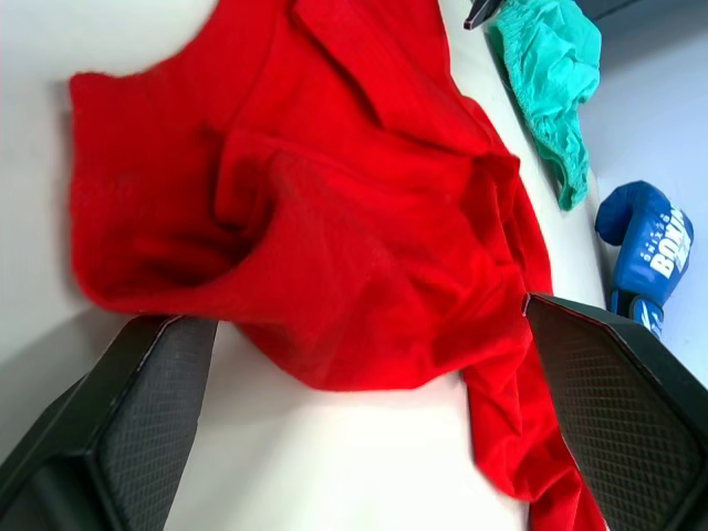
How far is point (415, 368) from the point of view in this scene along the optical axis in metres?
0.143

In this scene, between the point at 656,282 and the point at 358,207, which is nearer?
the point at 358,207

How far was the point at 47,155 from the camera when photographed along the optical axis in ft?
0.259

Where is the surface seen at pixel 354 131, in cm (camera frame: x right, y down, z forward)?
(0.0, -4.9, 16.1)

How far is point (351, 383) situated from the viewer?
0.125 metres

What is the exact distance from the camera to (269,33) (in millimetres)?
137

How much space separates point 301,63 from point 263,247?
0.089 metres

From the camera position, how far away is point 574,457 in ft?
0.264

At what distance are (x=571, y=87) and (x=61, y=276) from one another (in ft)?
1.573

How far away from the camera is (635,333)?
7.0 centimetres

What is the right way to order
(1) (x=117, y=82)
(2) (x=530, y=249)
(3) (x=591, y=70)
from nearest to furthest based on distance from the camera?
(1) (x=117, y=82) < (2) (x=530, y=249) < (3) (x=591, y=70)

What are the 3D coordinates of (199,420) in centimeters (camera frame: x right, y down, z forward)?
(-3.3, 3.4, 9.3)

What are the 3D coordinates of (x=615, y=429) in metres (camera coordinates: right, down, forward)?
(0.042, 0.027, 0.068)

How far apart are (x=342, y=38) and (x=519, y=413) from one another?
173 millimetres

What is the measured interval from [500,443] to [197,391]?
0.512 feet

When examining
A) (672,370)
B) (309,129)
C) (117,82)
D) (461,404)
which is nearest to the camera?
(672,370)

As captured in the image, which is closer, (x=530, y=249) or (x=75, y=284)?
(x=75, y=284)

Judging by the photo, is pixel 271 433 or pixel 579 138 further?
pixel 579 138

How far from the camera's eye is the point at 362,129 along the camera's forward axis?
0.165m

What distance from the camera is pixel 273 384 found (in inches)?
4.42

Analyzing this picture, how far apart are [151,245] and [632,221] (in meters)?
0.603

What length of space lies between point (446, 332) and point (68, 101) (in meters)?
0.140

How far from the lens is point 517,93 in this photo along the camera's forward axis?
0.390 m
